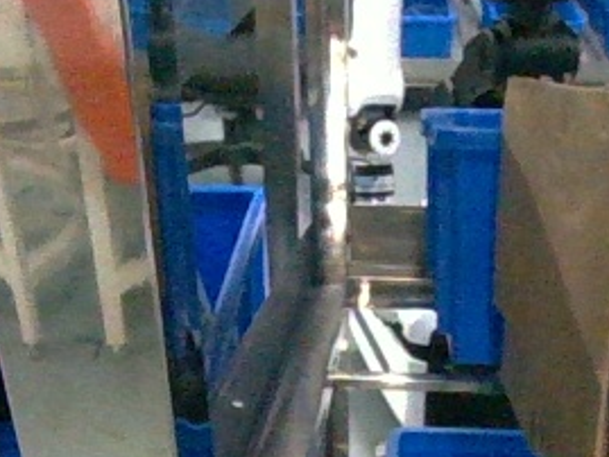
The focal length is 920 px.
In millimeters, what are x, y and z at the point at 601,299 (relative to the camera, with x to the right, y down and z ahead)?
(109, 26, 328)

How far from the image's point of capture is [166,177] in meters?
0.199

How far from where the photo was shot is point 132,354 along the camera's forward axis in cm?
20.2

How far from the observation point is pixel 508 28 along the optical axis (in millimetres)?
1415

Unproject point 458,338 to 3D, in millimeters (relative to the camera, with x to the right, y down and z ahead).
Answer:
(116, 83, 677)

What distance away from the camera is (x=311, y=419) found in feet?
1.940

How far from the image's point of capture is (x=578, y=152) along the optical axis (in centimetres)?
38.0

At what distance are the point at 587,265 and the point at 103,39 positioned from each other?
231mm

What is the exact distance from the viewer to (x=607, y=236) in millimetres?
323

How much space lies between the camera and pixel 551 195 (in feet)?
1.426

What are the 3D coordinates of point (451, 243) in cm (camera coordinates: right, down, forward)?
(10.9, 1.2, 67.5)

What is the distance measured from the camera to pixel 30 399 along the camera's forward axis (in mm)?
205

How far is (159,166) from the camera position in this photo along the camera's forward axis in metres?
0.197
